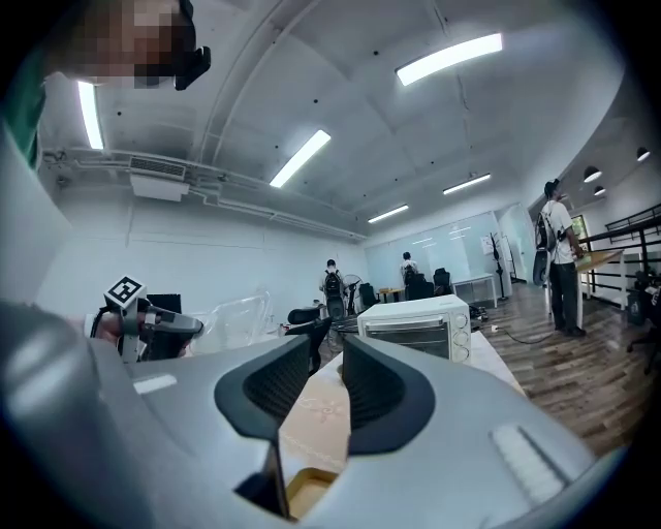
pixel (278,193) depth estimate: 3.65 metres
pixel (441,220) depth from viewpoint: 4.07 metres
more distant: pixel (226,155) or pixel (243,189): Pixel (243,189)
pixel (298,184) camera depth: 3.79 metres
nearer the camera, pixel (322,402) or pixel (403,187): Pixel (322,402)
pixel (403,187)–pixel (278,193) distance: 3.58 metres
